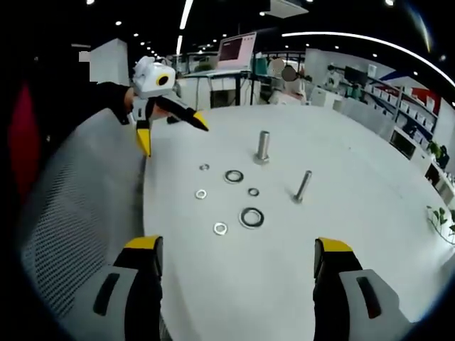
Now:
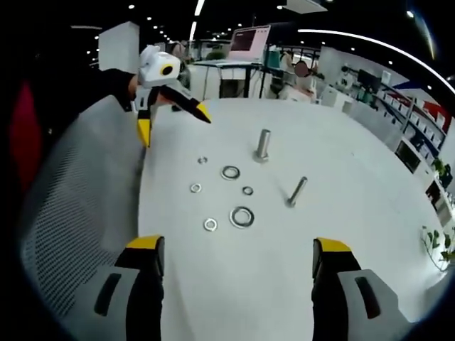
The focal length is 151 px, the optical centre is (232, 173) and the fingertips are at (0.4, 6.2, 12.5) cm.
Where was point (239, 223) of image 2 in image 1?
[249, 224]
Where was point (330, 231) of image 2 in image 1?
[339, 223]
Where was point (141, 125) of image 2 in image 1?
[140, 134]
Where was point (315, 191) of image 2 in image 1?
[319, 187]
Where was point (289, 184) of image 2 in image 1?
[293, 181]
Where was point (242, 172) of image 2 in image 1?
[245, 175]
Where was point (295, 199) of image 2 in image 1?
[302, 195]
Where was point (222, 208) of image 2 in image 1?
[230, 211]
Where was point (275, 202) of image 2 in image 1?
[282, 200]
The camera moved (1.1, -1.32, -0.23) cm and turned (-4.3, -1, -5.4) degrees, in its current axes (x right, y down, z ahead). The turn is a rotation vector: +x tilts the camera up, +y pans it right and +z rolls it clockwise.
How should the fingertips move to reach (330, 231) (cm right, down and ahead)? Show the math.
Match in image 1: (339, 223)
Lens distortion: too large to triangulate
Estimated depth: about 19.5 cm
Right of the camera: about 15.9 cm
Down from the camera: about 9.5 cm
From the fingertips = (right, down, depth) - fingertips = (15.9, 9.5, 19.5) - (0.4, 6.2, 12.5) = (15.5, 3.3, 7.0) cm
Between the fingers? no
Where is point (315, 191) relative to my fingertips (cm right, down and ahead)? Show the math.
Match in image 1: (319, 187)
Lens distortion: too large to triangulate
Estimated depth: about 25.7 cm
Right of the camera: about 15.8 cm
Down from the camera: about 3.4 cm
From the fingertips = (right, down, depth) - fingertips = (15.8, 3.4, 25.7) - (0.4, 6.2, 12.5) = (15.4, -2.8, 13.2) cm
Between the fingers? no
